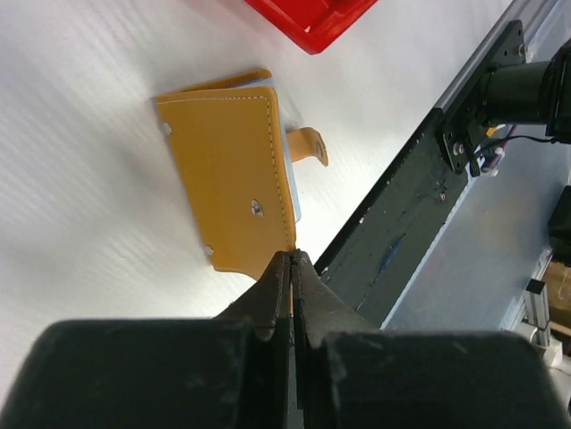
1. What's the range from the camera to the black base rail seen at [402, 243]?
about 0.349 m
2. Estimate how far the black base rail seen at [402, 243] lies from the point at [520, 219] in the physical scene.
about 0.369 m
3. What's the camera's distance to the point at [184, 134]?
about 0.174 m
4. Using depth, how far is the point at [446, 174] from the point at [420, 305]?
about 0.156 m
5. Please tell me the depth of the point at [446, 174] as seen from the camera.
about 0.377 m
6. how far away is the point at [411, 203] from the camera in this shot
about 0.347 m
7. Need depth of the point at [520, 219] from the camera.
about 0.585 m
